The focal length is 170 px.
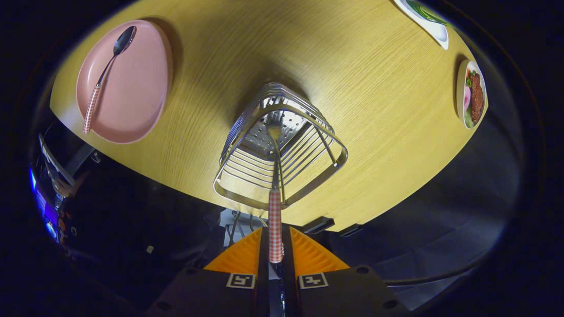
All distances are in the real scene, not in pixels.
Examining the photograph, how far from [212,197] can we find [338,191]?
24.4 cm

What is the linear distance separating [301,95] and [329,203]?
26.8cm

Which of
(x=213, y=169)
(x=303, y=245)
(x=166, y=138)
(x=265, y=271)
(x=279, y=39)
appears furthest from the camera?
(x=213, y=169)

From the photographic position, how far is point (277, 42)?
0.438 ft

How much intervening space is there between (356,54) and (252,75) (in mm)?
122

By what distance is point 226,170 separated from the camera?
24.6cm

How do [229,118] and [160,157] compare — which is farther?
[160,157]

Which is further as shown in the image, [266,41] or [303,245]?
[266,41]

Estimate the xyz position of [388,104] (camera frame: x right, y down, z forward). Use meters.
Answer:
(0.148, -0.088, 0.188)

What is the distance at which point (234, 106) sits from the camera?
0.18 meters

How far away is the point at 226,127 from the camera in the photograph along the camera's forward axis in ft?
0.65

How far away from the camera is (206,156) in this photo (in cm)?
22.7

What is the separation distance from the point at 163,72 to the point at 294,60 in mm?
145

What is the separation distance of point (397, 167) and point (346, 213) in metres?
0.19

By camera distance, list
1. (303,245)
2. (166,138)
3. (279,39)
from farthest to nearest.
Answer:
(166,138)
(279,39)
(303,245)

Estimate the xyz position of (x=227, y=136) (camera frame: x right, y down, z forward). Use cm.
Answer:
(-7.0, -3.3, 20.7)

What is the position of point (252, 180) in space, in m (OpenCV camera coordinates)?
(-0.048, 0.040, 0.271)

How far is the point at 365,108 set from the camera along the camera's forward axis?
19.3cm

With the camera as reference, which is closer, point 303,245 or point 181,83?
point 303,245

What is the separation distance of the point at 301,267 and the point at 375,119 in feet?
0.73

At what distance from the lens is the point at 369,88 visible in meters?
0.17

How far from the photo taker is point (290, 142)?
215 mm

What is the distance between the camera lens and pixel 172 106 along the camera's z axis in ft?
0.55
